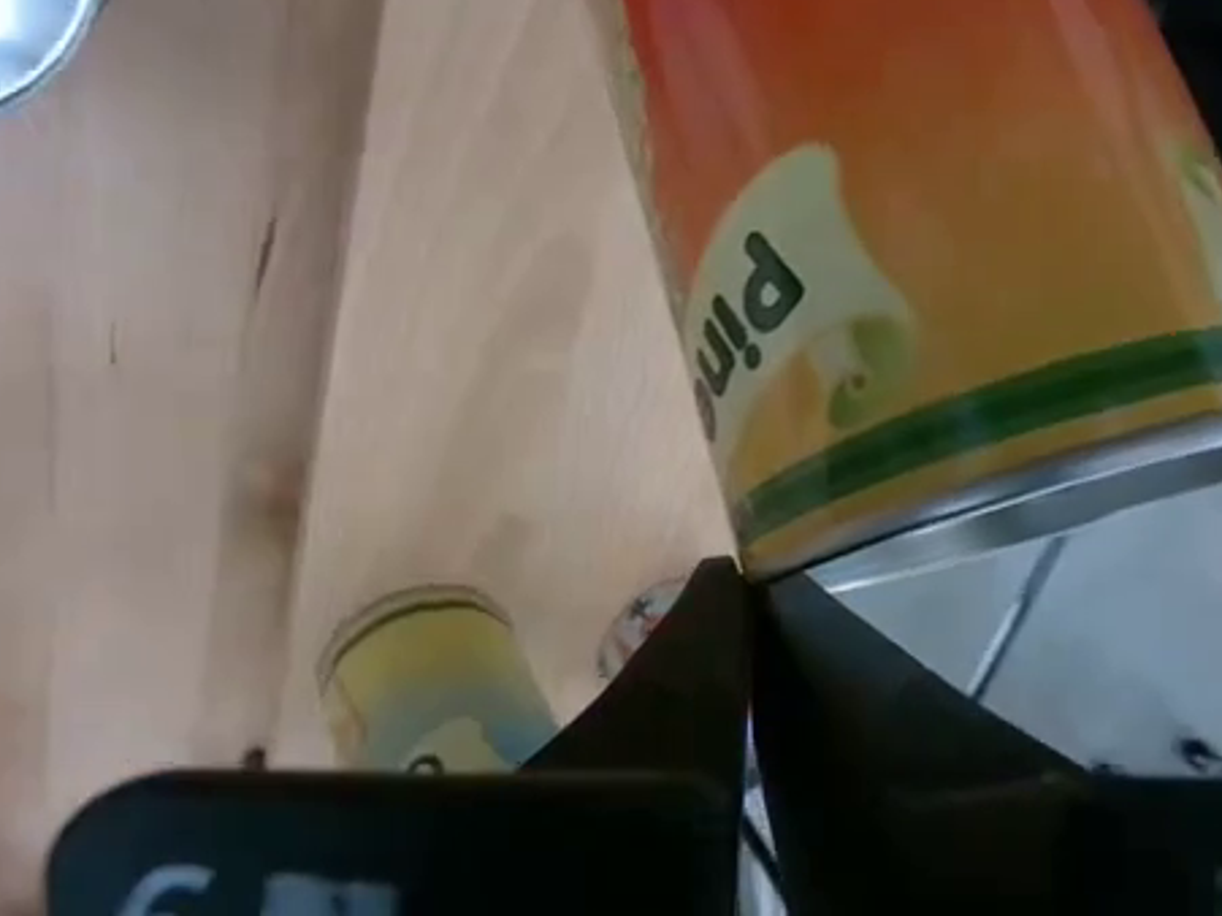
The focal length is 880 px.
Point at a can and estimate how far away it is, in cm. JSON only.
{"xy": [1003, 356], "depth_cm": 7.5}
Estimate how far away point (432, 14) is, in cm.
21.0
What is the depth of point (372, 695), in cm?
25.2
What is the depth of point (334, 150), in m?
0.26
